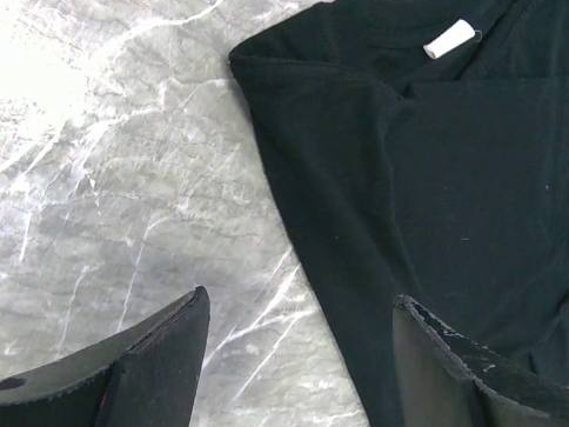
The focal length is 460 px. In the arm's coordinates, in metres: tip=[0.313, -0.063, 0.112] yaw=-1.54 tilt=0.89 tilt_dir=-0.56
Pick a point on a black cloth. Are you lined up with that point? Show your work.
Black cloth: pixel (428, 178)
Going straight down, the gripper lands at: (195, 253)
Gap right in the image ≈ 0.150 m
Gap up in the image ≈ 0.037 m
Image right, in the arm's axes = (cos(yaw), sin(yaw)) = (cos(-1.54), sin(-1.54)) = (0.031, -1.000)
Image up, in the arm's axes = (-sin(yaw), cos(yaw)) = (1.000, 0.031)
Move = gap right × image right + gap up × image up = 0.150 × (0.031, -1.000) + 0.037 × (1.000, 0.031) = (0.042, -0.149) m
Target = tip + move = (0.313, -0.063) + (0.042, -0.149) = (0.355, -0.212) m
Length of the move = √(0.042² + (-0.149)²) = 0.155 m
Lined up (within 0.02 m)? 0.155 ≥ 0.02, so no
